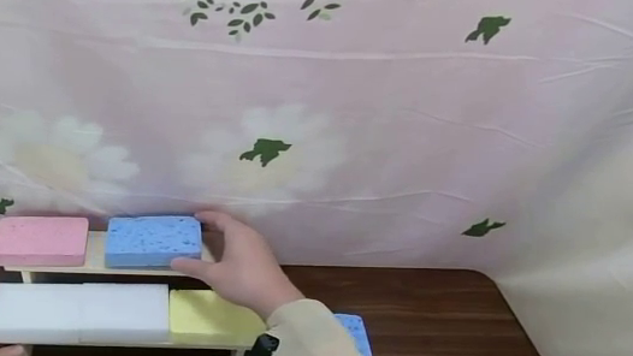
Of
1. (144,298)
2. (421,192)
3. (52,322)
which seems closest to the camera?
(52,322)

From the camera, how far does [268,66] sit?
514mm

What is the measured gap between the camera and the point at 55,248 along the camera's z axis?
573mm

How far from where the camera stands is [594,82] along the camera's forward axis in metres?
0.634

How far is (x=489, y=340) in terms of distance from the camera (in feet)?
2.585

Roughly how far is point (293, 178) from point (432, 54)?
193 mm

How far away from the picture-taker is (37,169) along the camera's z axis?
57.2 cm

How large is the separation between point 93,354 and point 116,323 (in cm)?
7.2

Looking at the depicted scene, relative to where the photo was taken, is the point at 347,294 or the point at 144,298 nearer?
the point at 144,298

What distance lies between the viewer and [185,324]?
1.939 feet

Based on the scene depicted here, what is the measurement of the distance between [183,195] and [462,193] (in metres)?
0.349

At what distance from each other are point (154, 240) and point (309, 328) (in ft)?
0.699

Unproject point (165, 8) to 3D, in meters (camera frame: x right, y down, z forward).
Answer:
(-0.120, -0.153, 0.445)

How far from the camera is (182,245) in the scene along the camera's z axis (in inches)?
23.33

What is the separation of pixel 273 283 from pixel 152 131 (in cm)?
20.4

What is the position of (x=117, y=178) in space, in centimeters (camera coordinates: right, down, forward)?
(-21.7, -0.1, 59.0)

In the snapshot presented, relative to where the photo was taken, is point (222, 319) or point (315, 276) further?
point (315, 276)

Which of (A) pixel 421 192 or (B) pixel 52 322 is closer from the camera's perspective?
(B) pixel 52 322

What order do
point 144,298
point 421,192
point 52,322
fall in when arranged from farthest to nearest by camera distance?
point 421,192 > point 144,298 > point 52,322

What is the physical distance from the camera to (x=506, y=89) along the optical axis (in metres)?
0.639

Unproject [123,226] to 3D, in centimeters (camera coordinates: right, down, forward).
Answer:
(-21.2, 6.0, 59.5)

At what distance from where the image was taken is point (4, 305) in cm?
53.6

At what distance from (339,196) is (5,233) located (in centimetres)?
39.8
